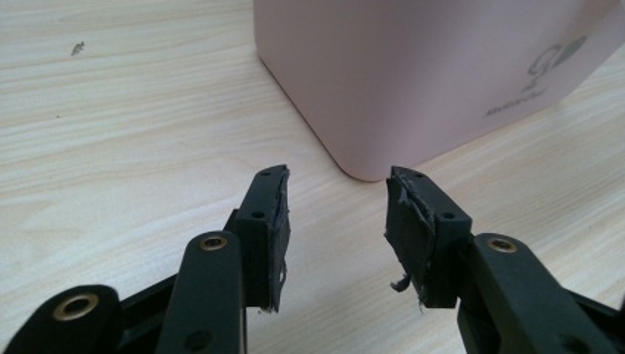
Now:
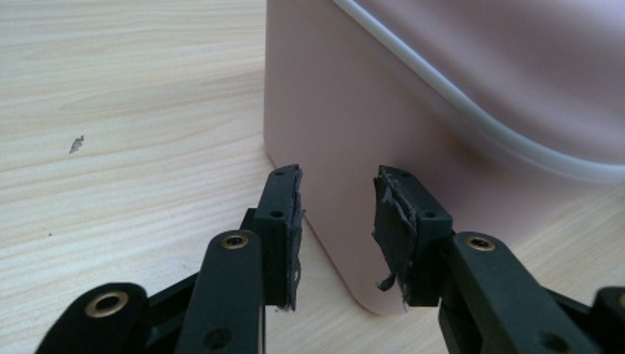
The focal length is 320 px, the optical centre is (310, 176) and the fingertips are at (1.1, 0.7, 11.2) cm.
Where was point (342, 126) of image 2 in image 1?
out of view
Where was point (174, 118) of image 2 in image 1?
[170, 29]
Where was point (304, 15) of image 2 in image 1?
out of view
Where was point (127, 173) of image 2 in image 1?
[126, 71]
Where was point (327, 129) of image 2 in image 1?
out of view
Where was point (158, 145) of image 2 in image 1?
[155, 50]
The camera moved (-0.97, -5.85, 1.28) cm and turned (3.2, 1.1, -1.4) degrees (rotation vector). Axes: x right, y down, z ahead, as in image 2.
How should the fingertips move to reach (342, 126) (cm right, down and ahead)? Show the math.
Match in image 1: out of view, so can't triangulate
Estimated depth ≈ 12.7 cm
Right of the camera = (x - centre x) · depth / focal length = (342 - 310) · 12.7 / 320 = 1.3 cm
Down from the camera = (y - centre y) · depth / focal length = (126 - 176) · 12.7 / 320 = -2.0 cm
From the fingertips = (right, down, depth) - fingertips = (1.3, -2.0, 12.7) - (1.1, 0.7, 11.2) = (0.2, -2.7, 1.5) cm
Between the fingers? no
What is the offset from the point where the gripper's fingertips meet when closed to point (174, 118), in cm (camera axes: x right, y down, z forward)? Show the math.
Match in image 1: (170, 29)
Lens distortion: small
With the camera's turn undone = (170, 29) rotated by (-3.2, -1.1, 1.4) degrees = (169, 46)
Disparity in y = 46 - 118 = -72 px
Pixels from centre = 46 - 176 = -130 px
Depth = (focal length · move down - pixels from centre · move ahead) / disparity = (320 · (-5.85) - (-130) · 1.28) / (-72) = (-1872 - (-166.4)) / (-72) = -1705.6 / (-72) = 23.7 cm
Right of the camera = (x - centre x) · depth / focal length = (174 - 310) · 23.7 / 320 = -10.1 cm
Down from the camera = (y - centre y) · depth / focal length = (118 - 176) · 23.7 / 320 = -4.3 cm
From the fingertips = (right, down, depth) - fingertips = (-10.1, -4.3, 23.7) - (1.1, 0.7, 11.2) = (-11.2, -5.0, 12.5) cm
Between the fingers? no
